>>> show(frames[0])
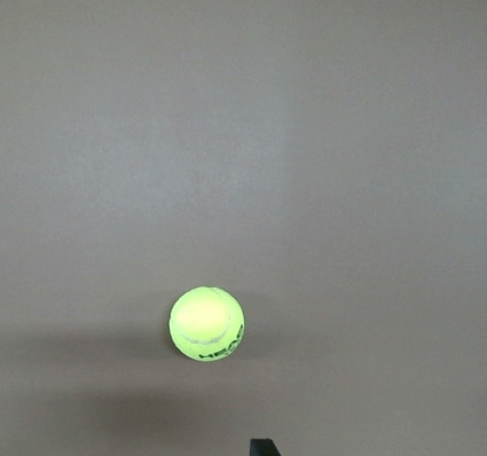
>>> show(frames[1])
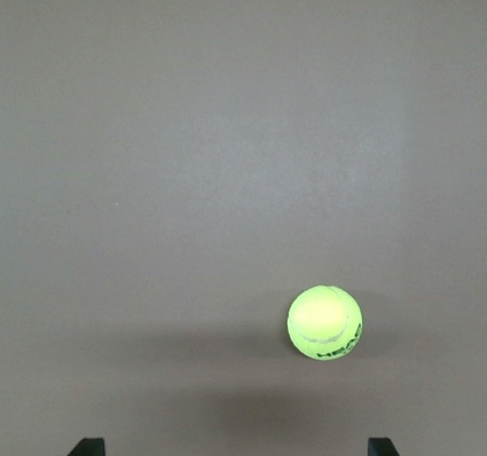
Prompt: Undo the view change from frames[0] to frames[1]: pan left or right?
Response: right

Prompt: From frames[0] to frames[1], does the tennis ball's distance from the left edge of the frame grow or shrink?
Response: grow

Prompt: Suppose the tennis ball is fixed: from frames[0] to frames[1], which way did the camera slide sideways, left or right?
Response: left

